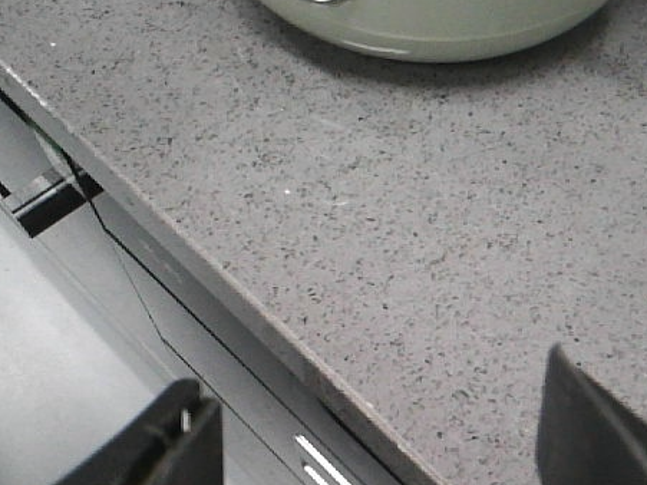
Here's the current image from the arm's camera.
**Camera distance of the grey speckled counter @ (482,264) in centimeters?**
Approximately 31.2 cm.

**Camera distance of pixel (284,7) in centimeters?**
Approximately 35.1 cm.

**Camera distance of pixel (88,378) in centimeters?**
Approximately 122.2 cm.

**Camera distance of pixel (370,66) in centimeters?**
Approximately 37.9 cm.

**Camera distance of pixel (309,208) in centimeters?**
Approximately 33.0 cm.

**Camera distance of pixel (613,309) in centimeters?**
Approximately 29.9 cm.

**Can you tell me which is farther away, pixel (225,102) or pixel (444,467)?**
Pixel (225,102).

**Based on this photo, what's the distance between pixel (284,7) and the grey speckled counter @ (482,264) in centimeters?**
Approximately 16.0 cm.

